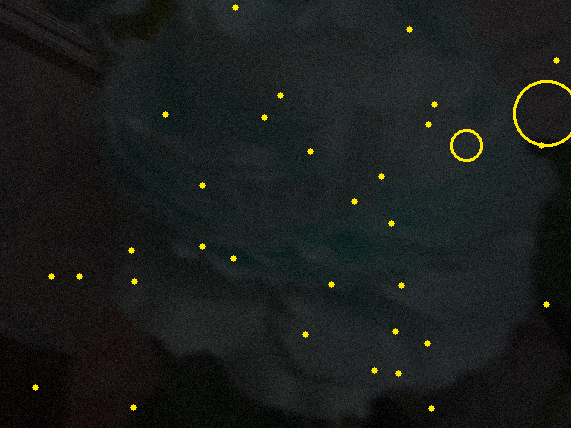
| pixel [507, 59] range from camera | 32 inches |
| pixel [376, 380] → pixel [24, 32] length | 22 inches |
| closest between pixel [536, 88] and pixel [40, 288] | Pixel [40, 288] |
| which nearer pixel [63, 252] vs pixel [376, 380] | Pixel [376, 380] |
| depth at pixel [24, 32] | 19 inches |
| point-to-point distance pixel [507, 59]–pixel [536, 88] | 3 inches |
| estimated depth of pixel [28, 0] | 19 inches |
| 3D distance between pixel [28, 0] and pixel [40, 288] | 15 inches |
